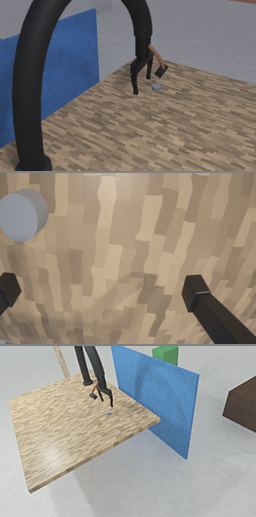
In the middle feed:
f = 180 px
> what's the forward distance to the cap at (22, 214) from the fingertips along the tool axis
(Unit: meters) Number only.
0.021
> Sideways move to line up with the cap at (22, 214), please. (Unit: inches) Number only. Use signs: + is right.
-2.0
